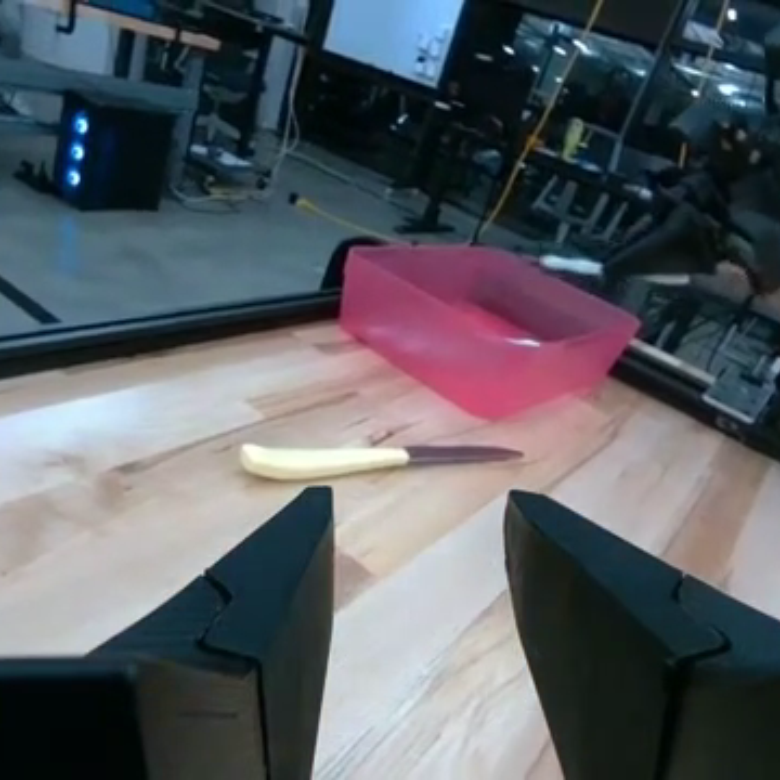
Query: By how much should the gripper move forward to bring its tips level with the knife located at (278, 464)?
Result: 24.5 centimeters
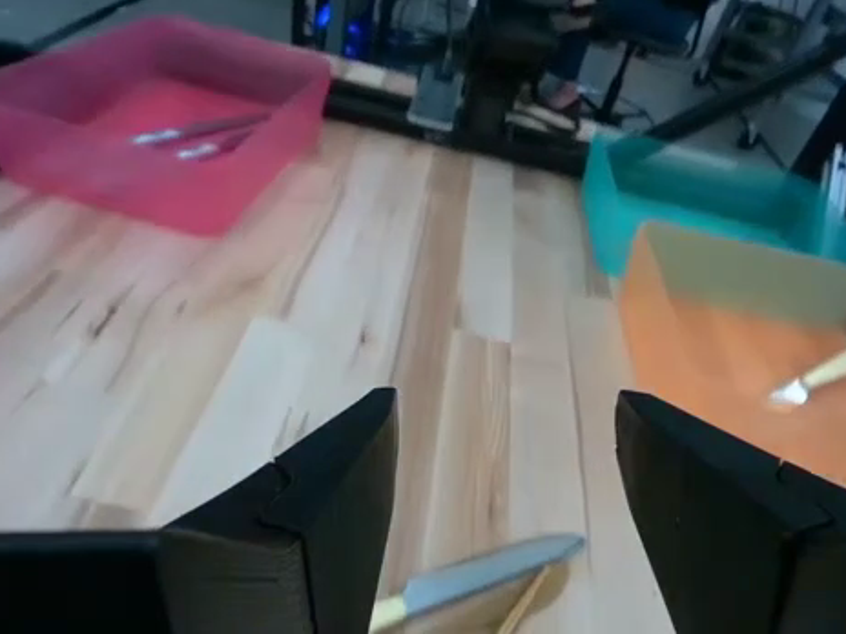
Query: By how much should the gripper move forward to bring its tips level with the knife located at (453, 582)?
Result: 12.2 centimeters
